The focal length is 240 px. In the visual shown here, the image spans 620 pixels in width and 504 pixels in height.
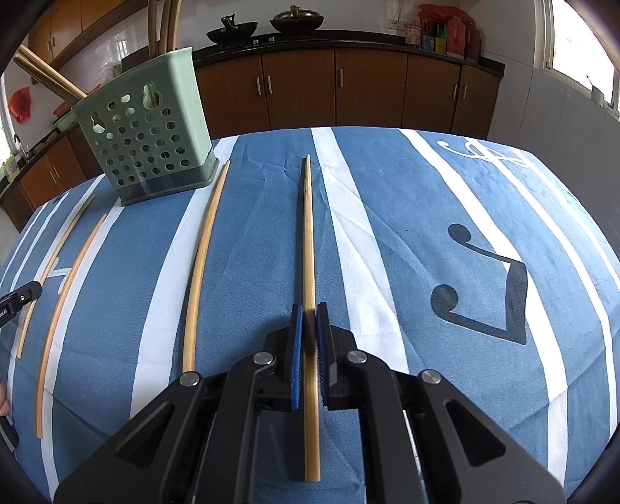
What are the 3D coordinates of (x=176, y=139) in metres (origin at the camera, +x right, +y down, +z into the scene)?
(-0.124, -0.104, 0.180)

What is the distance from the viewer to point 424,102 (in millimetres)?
1114

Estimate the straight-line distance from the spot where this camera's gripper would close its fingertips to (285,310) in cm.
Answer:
1.6

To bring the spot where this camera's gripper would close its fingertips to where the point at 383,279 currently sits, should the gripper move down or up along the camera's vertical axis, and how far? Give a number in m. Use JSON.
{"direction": "up", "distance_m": 0.019}

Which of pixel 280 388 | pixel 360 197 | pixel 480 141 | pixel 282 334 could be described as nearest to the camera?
pixel 280 388

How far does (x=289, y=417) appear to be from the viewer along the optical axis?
3.72 inches

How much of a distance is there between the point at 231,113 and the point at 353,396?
141.5cm

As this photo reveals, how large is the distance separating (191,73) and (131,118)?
70 mm

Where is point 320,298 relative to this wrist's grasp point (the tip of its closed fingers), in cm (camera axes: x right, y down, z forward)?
(0.5, -0.9, 0.9)

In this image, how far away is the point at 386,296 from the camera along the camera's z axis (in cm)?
13.6

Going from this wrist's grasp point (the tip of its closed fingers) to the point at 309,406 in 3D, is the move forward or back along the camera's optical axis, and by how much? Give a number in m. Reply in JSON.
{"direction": "back", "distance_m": 0.033}

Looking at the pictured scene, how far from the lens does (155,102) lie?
5.67 inches

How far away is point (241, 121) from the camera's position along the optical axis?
1.177 meters

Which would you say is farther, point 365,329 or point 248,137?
point 248,137

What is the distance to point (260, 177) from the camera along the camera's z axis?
22.6cm

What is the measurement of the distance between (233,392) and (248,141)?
0.302 m

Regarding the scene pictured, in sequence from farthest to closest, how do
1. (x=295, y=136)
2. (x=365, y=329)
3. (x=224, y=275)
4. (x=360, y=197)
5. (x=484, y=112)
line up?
(x=484, y=112) → (x=295, y=136) → (x=360, y=197) → (x=224, y=275) → (x=365, y=329)

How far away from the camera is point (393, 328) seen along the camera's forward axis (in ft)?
0.403

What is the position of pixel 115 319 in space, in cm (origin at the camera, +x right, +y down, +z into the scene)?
(-14.3, 5.0, 12.8)

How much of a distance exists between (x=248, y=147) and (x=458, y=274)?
26.8 centimetres

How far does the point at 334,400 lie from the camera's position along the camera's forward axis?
0.215 ft

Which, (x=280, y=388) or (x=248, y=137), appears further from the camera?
(x=248, y=137)

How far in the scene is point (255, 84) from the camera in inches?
40.13

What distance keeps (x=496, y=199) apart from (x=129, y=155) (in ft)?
1.284

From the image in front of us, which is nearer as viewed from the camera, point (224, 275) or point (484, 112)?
point (224, 275)

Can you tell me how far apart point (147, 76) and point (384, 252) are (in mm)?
238

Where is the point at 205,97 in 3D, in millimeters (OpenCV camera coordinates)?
(-571, -849, 1021)
